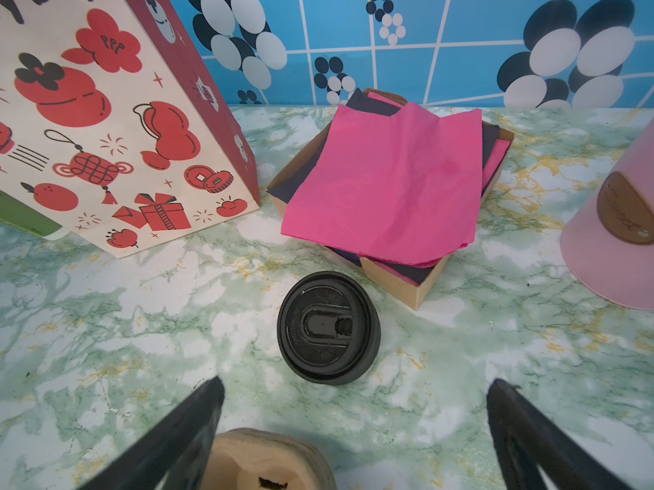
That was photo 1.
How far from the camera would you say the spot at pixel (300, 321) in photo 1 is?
23.9cm
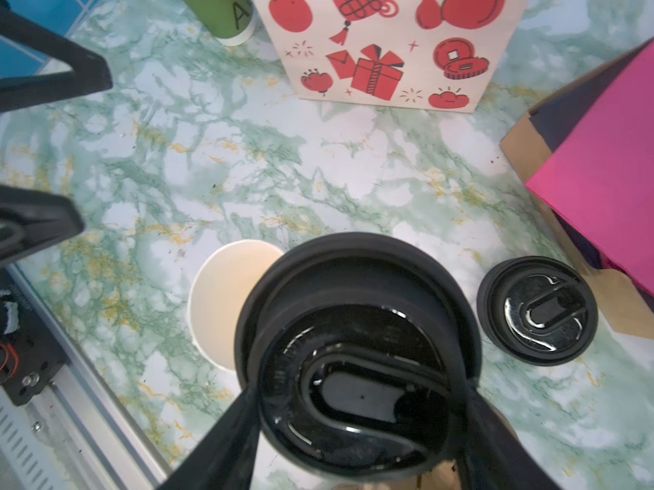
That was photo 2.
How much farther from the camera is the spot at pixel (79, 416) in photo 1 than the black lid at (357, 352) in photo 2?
22.6cm
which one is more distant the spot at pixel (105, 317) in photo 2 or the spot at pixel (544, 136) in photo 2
The spot at pixel (105, 317) in photo 2
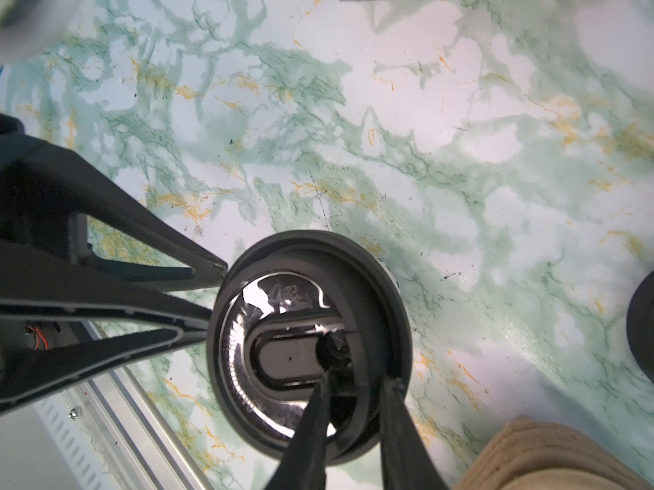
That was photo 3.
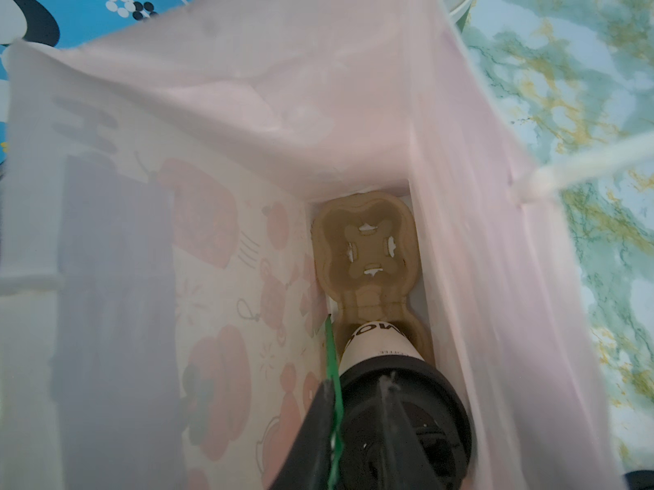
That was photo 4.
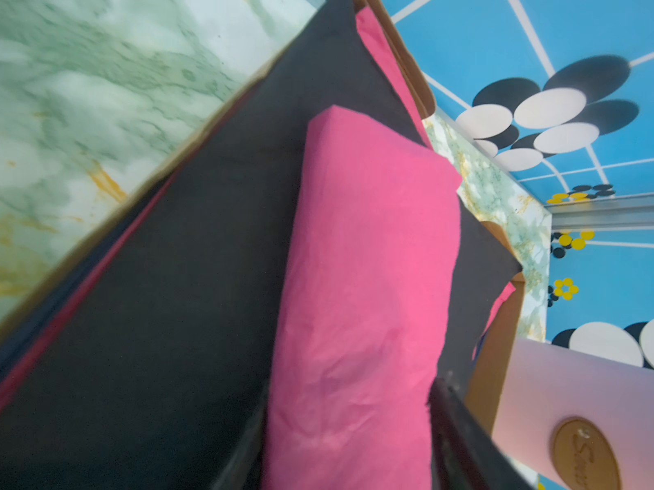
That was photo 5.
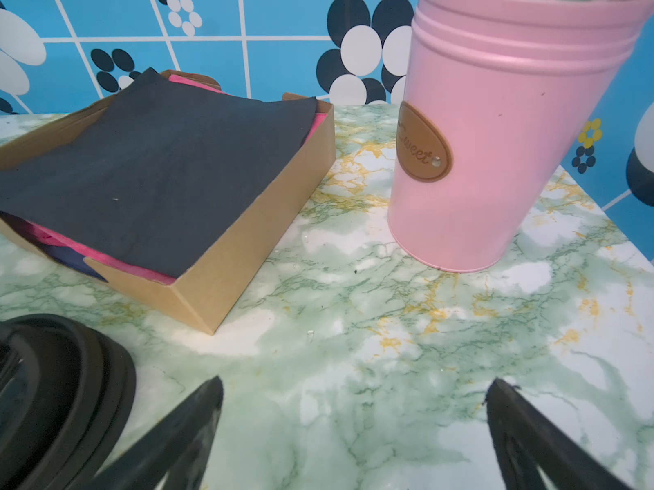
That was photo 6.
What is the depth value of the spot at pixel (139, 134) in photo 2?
38.4cm
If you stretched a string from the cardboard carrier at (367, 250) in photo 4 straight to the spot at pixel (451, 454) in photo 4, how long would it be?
19.6cm
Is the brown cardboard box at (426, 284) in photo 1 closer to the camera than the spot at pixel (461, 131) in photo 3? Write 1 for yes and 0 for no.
0
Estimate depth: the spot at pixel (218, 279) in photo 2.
22.4cm
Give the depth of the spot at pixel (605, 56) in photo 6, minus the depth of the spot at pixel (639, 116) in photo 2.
-10.7cm
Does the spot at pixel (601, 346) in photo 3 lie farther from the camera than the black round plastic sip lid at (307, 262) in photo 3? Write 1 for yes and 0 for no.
1
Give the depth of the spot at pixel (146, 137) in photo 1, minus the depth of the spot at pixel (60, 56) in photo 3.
-5.5cm
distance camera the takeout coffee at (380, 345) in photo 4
18.1cm
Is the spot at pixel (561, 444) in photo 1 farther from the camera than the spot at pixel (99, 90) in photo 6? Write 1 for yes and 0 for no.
0
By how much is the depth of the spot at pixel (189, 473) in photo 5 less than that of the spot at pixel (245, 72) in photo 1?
42.5cm
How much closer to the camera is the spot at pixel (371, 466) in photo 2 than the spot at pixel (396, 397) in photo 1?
14.7cm
